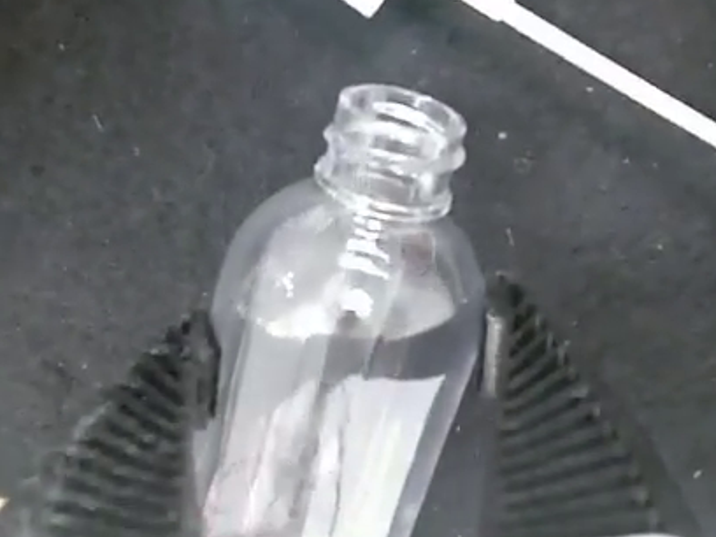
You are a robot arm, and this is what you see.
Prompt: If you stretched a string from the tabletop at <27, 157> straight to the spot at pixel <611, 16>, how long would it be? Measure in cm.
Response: Around 10.5 centimeters, point to point.

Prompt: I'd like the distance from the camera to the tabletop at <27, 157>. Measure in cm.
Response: The depth is 14.3 centimeters.

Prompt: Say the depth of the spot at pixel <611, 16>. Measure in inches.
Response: That's 5.1 inches.

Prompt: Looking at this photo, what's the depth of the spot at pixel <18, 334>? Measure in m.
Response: Roughly 0.160 meters from the viewpoint.

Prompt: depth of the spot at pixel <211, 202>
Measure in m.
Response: 0.146 meters or so.

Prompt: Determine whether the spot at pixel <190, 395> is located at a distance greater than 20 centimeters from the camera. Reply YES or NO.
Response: NO

